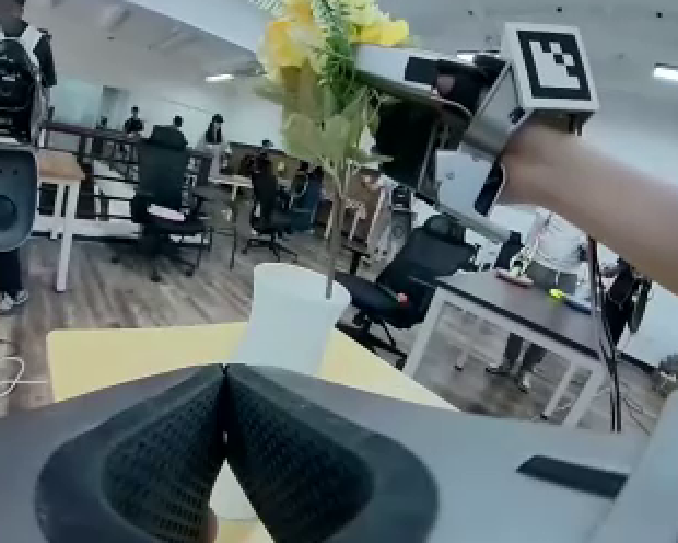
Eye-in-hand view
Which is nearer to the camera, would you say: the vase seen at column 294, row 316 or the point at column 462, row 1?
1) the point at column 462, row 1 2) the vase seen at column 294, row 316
2) the vase seen at column 294, row 316
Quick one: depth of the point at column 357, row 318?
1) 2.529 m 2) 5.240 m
1) 2.529 m
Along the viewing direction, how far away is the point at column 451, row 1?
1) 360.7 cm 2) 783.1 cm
1) 360.7 cm
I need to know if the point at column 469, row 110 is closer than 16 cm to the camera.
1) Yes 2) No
2) No
